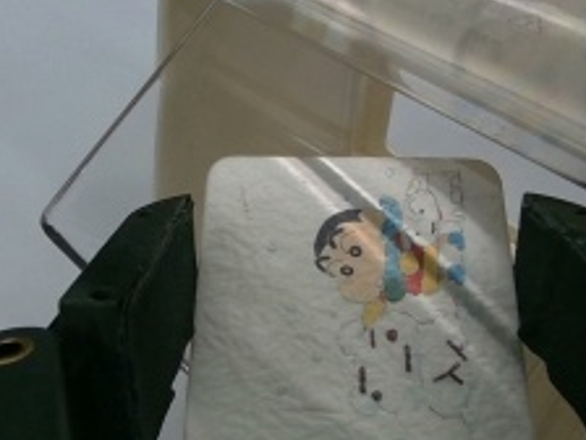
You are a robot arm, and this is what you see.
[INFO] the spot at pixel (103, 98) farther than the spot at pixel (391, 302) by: 214 millimetres.
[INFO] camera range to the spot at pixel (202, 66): 166 millimetres.
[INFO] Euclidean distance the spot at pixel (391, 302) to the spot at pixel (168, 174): 108 millimetres.
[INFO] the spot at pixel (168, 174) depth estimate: 177 millimetres.
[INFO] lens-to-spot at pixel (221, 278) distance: 91 millimetres.
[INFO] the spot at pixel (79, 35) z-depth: 341 millimetres.
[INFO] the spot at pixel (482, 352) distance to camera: 84 millimetres.
